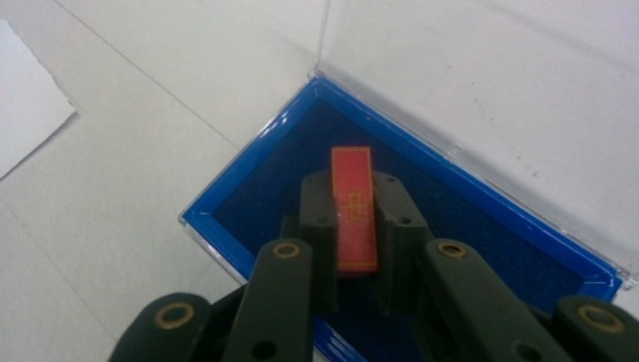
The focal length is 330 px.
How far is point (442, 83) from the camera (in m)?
0.155
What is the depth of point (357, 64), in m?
0.163
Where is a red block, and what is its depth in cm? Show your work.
Position in the image: (353, 208)
Edge pixels: (350, 147), (357, 274)
Size in the image = √((357 − 350)² + (274 − 147)²) = 127 px
Actual size ≈ 3.6 cm
Distance = focal length × actual size / size in the image = 330 × 3.6 / 127 = 9.4 cm
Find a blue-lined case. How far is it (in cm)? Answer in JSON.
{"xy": [249, 181], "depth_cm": 13.1}
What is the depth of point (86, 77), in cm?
17.8
